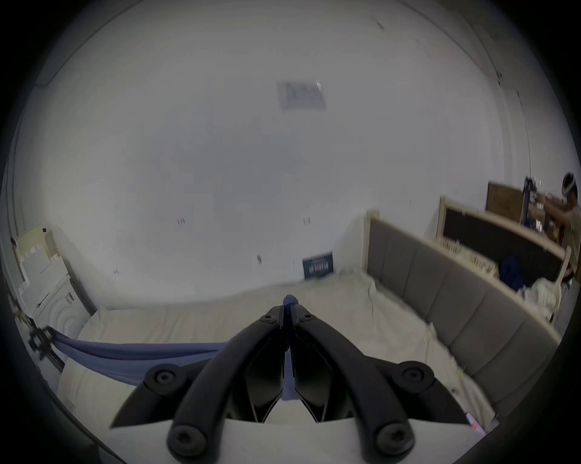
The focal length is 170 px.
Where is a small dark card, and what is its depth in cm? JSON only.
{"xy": [317, 265], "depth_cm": 94.5}
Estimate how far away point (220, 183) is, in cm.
69.7
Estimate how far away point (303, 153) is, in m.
0.733
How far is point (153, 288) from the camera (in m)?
0.775
